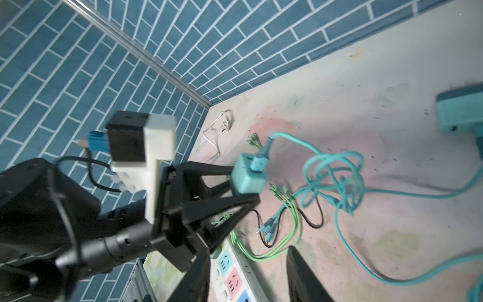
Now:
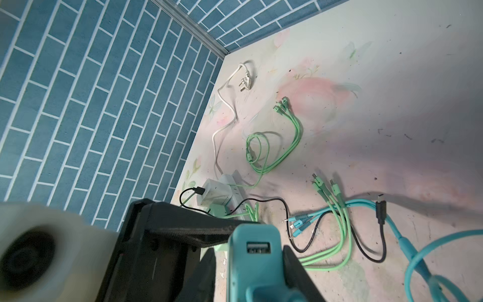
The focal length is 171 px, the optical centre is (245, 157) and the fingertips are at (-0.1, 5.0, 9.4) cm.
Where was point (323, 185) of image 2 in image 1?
[277, 189]
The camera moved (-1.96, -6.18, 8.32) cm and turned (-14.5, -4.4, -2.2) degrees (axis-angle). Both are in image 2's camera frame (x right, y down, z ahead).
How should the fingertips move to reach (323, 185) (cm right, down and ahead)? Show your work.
Match in image 1: (277, 189)
Lens distortion: small
With the camera's turn undone = (277, 189) rotated by (14.5, 4.4, 2.2) degrees = (290, 147)
Shift in y = 147 - 185 = -38 px
Pixels from centre = 147 - 157 = -10 px
Depth = (focal length * move down - pixels from centre * move ahead) / shift = (171 * (-6.18) - (-10) * 8.32) / (-38) = (-1056.78 - (-83.2)) / (-38) = -973.58 / (-38) = 25.6 cm
Right of the camera: about 11.7 cm
Down from the camera: about 3.8 cm
Offset = (right, down, depth) - fingertips = (11.7, 3.8, 25.6) - (-0.1, 5.0, 9.4) = (11.8, -1.2, 16.2) cm
Between the fingers? no
